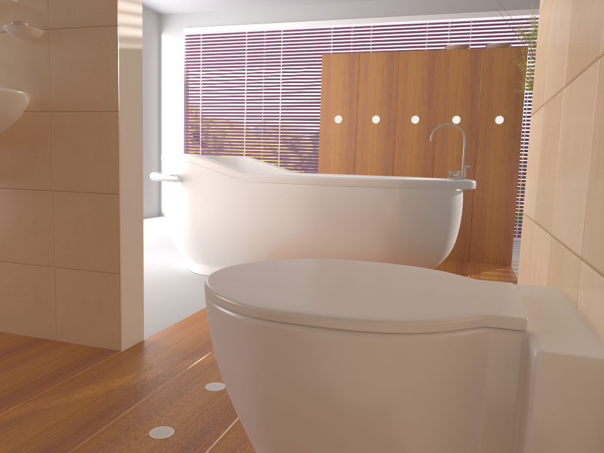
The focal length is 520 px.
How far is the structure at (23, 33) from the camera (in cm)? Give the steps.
Edges: (4, 29), (43, 31)
Physical size ~ 12.8 cm
Size in pixels = sqrt((43 - 4)**2 + (31 - 29)**2) = 39 px
Distance from the camera = focal length * physical size / size in pixels = 520 * 12.8 / 39 = 170.7 cm
